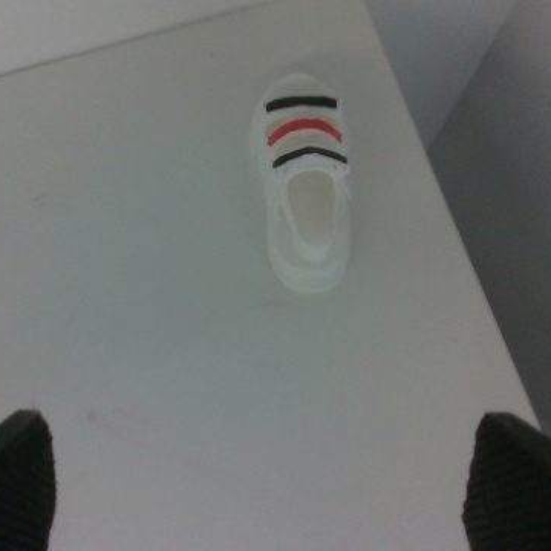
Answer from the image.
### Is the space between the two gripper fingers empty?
Yes, it's empty.

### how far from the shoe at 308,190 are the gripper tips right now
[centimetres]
30.0 centimetres

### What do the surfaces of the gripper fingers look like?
They are dark with fine ridges.

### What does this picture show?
A single white shoe with coloured bands across its front lies on a plain pale surface, with two dark gripper fingers at the lower corners.

